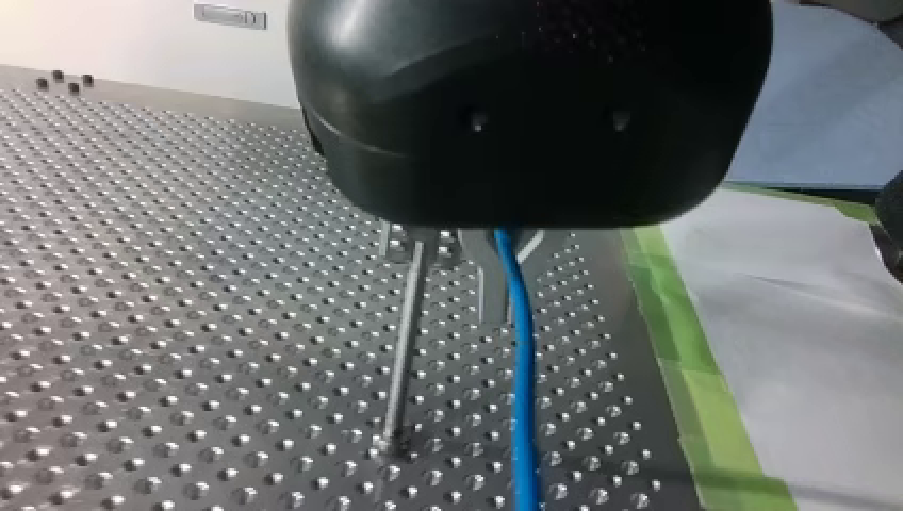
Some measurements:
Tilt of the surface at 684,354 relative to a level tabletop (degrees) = 1
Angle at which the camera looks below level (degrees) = 30
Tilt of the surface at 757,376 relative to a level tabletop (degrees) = 4
